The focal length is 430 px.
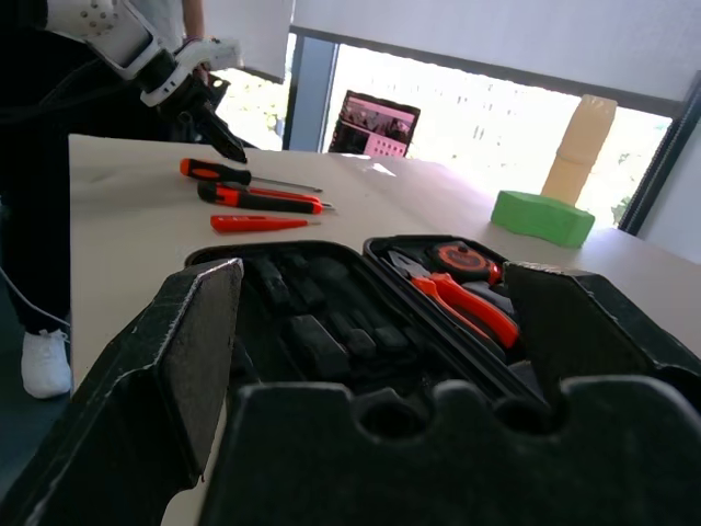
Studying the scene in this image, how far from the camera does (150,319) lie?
67 millimetres

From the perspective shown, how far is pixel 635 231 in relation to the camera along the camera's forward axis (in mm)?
805

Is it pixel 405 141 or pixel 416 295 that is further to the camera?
pixel 405 141

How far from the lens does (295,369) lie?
26.0 cm

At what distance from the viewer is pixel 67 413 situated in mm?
58

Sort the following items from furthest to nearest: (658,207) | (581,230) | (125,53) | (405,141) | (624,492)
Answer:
(405,141)
(658,207)
(581,230)
(125,53)
(624,492)

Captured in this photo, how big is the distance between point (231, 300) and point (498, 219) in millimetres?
586

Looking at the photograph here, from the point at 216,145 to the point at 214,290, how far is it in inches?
19.30

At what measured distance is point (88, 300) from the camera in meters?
0.314

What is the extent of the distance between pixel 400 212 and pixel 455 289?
10.51 inches

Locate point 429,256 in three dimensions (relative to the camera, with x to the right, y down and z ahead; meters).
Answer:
(0.083, 0.000, 0.418)

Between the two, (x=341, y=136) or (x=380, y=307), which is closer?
(x=380, y=307)

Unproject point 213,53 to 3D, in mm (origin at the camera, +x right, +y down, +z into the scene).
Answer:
(-141, -220, 464)

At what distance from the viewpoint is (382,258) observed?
1.283 feet

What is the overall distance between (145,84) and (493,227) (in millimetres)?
474

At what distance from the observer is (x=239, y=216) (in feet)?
1.404

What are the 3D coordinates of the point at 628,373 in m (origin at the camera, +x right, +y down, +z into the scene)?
(0.041, 0.017, 0.062)

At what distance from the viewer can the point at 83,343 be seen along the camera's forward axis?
27.7cm

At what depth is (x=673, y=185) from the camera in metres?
0.761

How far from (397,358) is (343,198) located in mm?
353

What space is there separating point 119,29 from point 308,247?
26.6cm

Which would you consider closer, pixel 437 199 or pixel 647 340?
pixel 647 340

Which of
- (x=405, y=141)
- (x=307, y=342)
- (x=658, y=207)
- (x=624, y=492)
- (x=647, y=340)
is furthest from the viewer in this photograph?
(x=405, y=141)
